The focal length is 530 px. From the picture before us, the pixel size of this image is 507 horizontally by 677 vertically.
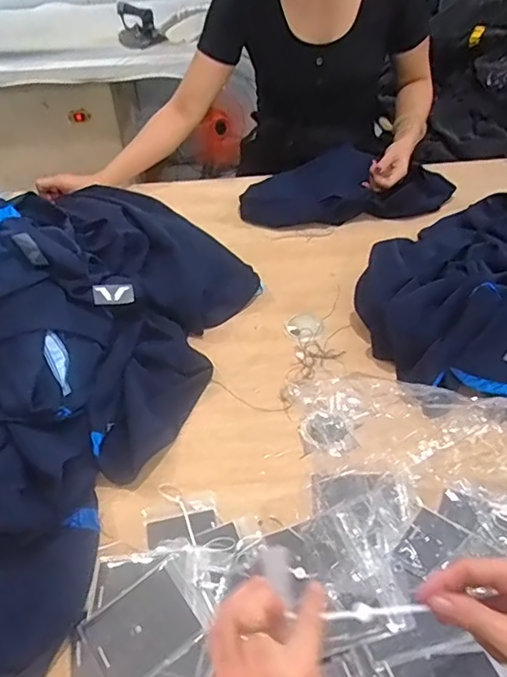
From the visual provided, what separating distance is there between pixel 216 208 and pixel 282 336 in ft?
1.19

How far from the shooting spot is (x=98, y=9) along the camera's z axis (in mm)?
1700

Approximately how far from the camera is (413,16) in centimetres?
108.0

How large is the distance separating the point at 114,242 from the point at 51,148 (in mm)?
1349

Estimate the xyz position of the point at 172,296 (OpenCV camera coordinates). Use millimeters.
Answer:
(-124, -63, 805)

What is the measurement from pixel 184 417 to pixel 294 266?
0.35 metres

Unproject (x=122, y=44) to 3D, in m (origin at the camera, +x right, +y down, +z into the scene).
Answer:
(-0.426, -0.947, 1.748)

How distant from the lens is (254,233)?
1.00m

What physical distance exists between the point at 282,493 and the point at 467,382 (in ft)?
0.94

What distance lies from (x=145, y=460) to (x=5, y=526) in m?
0.18

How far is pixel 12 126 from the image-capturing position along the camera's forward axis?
1.88 m

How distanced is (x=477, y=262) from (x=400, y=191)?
29.0cm

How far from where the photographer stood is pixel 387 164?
3.410ft

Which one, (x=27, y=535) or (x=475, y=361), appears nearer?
(x=27, y=535)

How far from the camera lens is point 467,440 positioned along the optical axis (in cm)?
62.2

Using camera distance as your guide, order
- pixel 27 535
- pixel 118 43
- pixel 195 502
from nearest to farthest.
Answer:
pixel 27 535
pixel 195 502
pixel 118 43

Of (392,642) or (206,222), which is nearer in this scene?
(392,642)

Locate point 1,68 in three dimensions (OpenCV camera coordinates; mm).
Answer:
(-831, -888, 1768)

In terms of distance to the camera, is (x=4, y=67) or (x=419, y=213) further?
(x=4, y=67)

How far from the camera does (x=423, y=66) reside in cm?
112.3

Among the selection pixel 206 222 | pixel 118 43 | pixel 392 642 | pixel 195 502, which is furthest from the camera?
pixel 118 43

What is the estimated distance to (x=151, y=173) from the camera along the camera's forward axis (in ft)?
7.72

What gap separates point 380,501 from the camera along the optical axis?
23.75 inches
